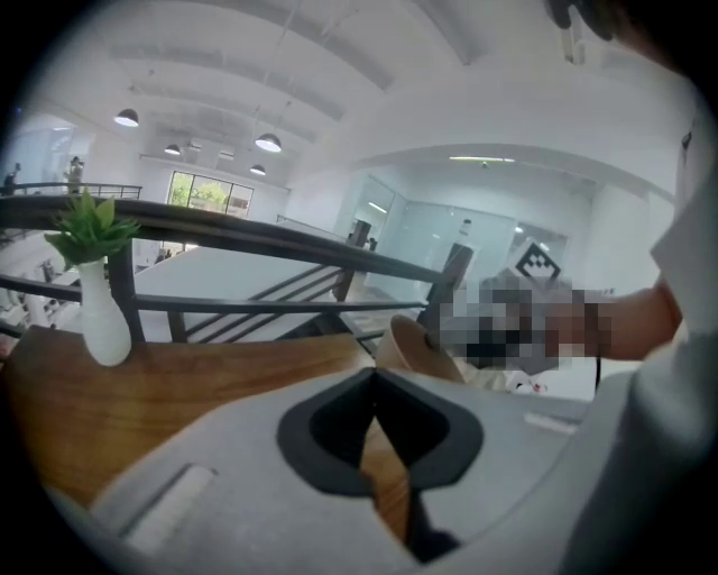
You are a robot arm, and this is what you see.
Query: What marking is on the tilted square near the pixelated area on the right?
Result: It has a black-and-white blocky pattern, like a printed visual marker.
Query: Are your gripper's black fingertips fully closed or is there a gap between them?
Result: Tips together, gap behind them
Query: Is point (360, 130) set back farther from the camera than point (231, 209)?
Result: no
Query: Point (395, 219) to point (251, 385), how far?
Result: 430 centimeters
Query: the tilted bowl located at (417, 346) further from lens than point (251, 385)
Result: no
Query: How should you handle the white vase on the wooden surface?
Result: Grip it gently around its body and keep it upright, as it may be fragile and could tip over.
